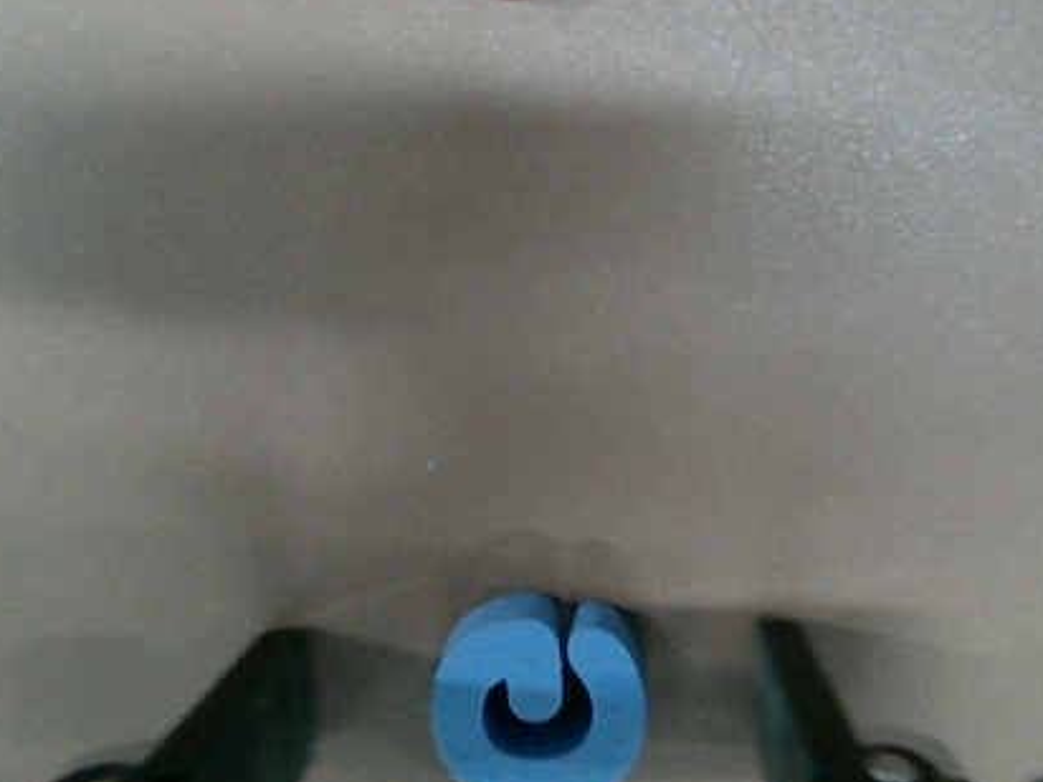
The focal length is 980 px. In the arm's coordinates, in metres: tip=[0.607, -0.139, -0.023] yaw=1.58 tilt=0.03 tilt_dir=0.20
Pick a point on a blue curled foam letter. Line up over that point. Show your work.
Blue curled foam letter: pixel (540, 707)
Going straight down, the gripper lands at: (531, 654)
Offset right in the picture ~ 0.003 m
Offset up in the picture ~ 0.004 m
Picture right, in the arm's axes = (cos(yaw), sin(yaw)) = (cos(1.58), sin(1.58)) = (-0.009, 1.000)
Picture up, in the arm's axes = (-sin(yaw), cos(yaw)) = (-1.000, -0.009)
Move = offset right * picture right + offset up * picture up = 0.003 * (-0.009, 1.000) + 0.004 * (-1.000, -0.009) = (-0.004, 0.003) m
Goal = tip + move = (0.607, -0.139) + (-0.004, 0.003) = (0.603, -0.136) m
Length of the move = sqrt((-0.004)**2 + 0.003**2) = 0.005 m
Lined up before the move (within 0.02 m)? 0.005 < 0.02, so yes
